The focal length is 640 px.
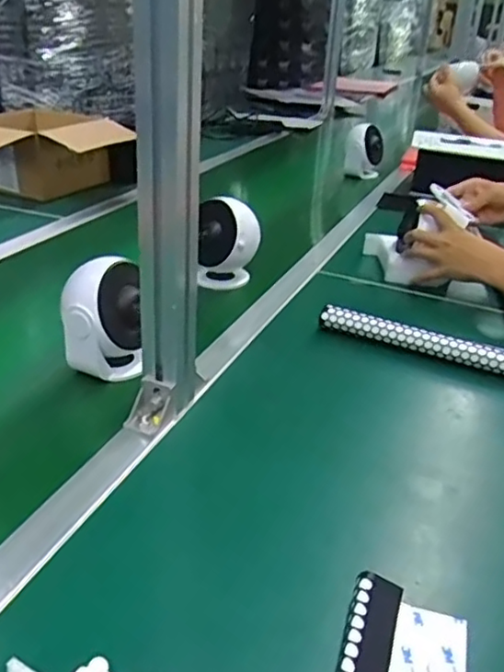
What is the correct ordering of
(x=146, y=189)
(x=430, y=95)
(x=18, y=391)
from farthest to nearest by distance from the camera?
(x=430, y=95), (x=18, y=391), (x=146, y=189)

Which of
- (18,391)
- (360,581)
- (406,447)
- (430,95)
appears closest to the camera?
(360,581)

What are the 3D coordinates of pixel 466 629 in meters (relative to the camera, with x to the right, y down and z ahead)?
(0.149, 0.203, 0.445)

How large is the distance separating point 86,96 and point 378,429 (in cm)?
173.8

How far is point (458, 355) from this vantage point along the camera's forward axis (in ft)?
2.470

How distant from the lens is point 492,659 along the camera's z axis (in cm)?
42.9

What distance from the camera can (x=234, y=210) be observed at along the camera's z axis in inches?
35.03

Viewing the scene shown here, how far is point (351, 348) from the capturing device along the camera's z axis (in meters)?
0.791

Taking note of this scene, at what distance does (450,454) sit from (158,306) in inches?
12.19

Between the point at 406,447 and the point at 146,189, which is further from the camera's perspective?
the point at 406,447

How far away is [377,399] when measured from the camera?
2.213 feet

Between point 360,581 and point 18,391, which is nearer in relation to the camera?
point 360,581

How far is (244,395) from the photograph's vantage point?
66.4 cm

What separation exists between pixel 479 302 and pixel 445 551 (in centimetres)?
47.9

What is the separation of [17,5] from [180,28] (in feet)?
4.913

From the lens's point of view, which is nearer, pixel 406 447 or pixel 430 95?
pixel 406 447

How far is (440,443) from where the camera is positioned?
626 millimetres

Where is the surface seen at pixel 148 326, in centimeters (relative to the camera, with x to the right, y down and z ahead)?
(-9.8, -0.9, 61.1)

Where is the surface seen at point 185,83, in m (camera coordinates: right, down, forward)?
(-0.052, -0.196, 0.497)

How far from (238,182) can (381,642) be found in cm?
250.7

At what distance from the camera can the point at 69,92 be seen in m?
1.967

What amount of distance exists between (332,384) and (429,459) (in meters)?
0.131

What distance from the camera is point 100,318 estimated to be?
659mm
